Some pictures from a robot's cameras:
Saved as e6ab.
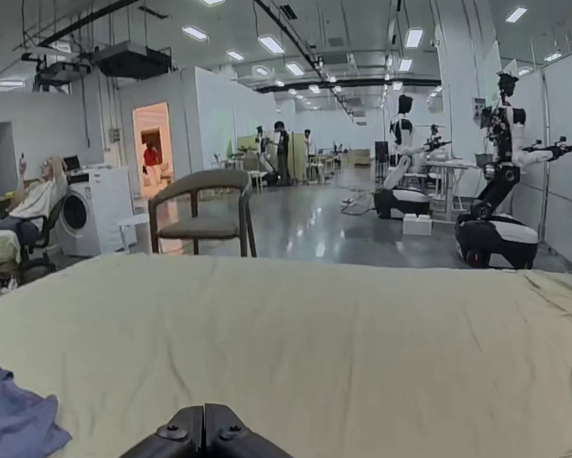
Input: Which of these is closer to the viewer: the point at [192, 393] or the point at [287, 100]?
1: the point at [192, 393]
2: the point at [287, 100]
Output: 1
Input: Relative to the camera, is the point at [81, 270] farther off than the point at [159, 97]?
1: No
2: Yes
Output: 1
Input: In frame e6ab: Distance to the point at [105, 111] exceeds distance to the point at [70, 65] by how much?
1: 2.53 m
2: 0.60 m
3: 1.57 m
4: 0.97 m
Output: 4
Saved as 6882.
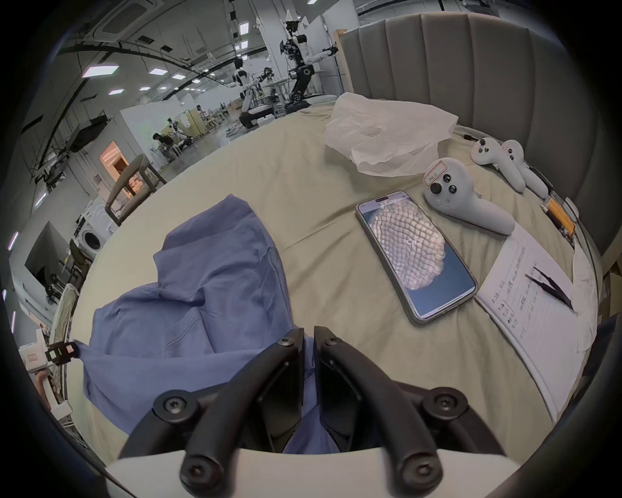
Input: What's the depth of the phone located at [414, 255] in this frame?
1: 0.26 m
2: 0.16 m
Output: 2
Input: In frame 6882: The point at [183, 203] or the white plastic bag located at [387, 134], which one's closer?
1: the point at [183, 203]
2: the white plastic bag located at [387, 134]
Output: 2
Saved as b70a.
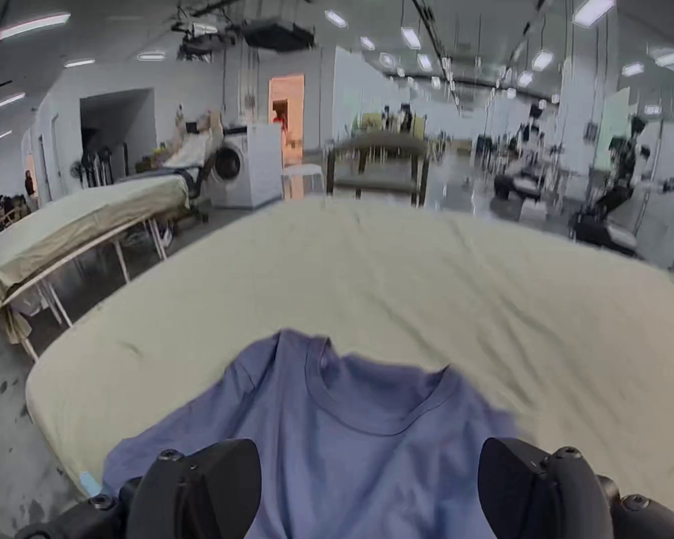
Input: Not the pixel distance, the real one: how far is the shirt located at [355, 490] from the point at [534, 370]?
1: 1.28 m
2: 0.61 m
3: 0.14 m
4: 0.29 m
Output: 4
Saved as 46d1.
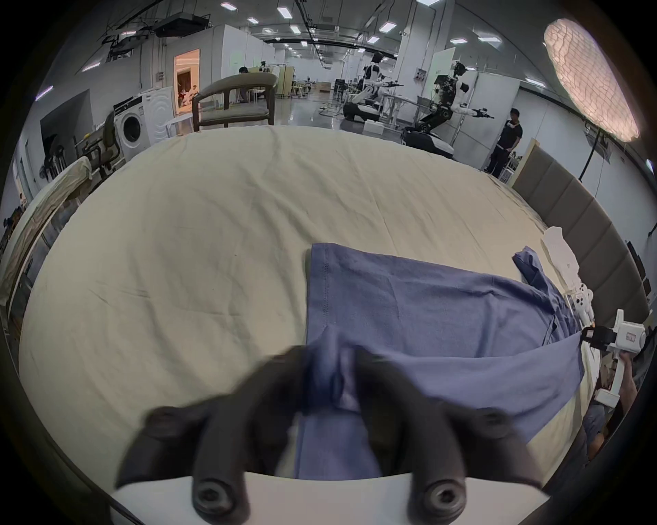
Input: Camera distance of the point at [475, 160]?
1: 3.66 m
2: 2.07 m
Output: 2
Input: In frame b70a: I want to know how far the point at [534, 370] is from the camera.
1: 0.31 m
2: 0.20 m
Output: 1
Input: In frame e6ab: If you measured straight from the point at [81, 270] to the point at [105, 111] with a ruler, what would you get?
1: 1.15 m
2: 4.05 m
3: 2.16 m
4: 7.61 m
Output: 4
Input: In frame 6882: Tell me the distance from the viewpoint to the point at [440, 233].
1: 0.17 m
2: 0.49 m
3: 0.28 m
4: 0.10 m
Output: 1
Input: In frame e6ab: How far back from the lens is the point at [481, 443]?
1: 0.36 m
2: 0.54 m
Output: 1
